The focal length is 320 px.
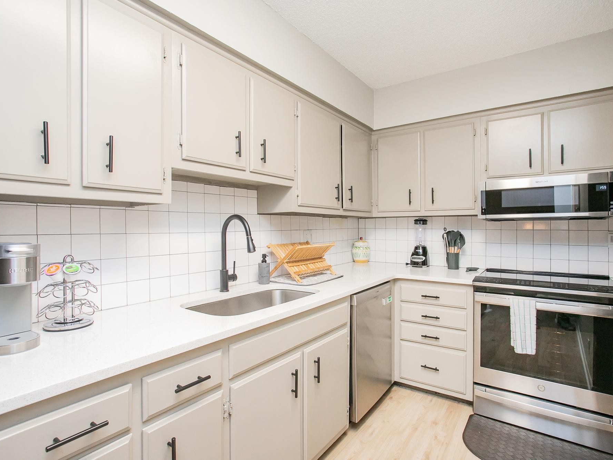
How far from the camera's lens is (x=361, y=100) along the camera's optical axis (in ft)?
9.35

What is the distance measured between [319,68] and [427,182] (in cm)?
131

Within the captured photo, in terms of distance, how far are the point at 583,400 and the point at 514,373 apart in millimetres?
362

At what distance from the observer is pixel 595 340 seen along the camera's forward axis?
187 centimetres

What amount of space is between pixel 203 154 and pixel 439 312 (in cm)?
198

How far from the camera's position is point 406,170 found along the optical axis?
9.52 ft

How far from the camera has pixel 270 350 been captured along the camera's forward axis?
1413mm

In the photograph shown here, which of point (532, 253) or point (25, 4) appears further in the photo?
point (532, 253)

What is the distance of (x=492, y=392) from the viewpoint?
217 centimetres

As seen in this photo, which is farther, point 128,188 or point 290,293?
point 290,293

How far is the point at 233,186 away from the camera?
204cm

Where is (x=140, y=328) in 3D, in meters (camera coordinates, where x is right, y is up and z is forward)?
(-0.62, -0.37, 1.22)

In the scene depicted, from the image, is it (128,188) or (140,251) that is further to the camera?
(140,251)

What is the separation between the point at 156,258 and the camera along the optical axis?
1.65 meters

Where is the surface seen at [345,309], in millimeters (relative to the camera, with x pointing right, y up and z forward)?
(237, -474, 1914)

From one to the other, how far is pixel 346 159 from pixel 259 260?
112cm

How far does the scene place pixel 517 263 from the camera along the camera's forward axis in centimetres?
262

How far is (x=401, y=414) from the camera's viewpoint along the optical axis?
222cm

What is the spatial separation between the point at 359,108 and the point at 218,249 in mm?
1765

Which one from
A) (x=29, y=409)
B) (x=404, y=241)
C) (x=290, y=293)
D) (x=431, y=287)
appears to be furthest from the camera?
(x=404, y=241)

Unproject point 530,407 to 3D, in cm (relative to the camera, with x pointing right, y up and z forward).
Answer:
(144, -113, 203)

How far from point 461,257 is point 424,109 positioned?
1.36 m

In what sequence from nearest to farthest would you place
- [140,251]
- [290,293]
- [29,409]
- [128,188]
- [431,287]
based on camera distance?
[29,409]
[128,188]
[140,251]
[290,293]
[431,287]
